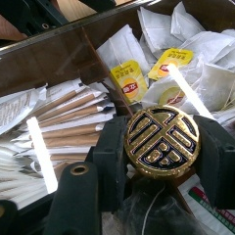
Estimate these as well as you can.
distance from camera to the round black-and-gold knob at (161, 141)? (Unit: mm) Answer in a sentence. The camera is separated from the round black-and-gold knob at (161, 141) by 86 millimeters.
I'm wondering how far the point at (90, 85) is from the point at (76, 113). (Unit: mm) Reply in plain English. Straight-line distance, the point at (76, 113) to the point at (90, 85): 45 millimeters.
Along the viewing direction, how far away is the point at (90, 85)? (Unit: mm) Answer in a sentence. The distance between the lens and the point at (90, 85) is 191 millimeters.
Distance between the round black-and-gold knob at (161, 141) and the point at (116, 73) please
(Unit: mm) Answer in a sentence. The 3D distance between the round black-and-gold knob at (161, 141) and the point at (116, 73) comes to 99 millimeters.
Which is nearer to us in this shot, the point at (14, 128) or the point at (93, 53)? Answer in a sentence. Comparing the point at (14, 128) with the point at (93, 53), the nearer to the camera is the point at (14, 128).
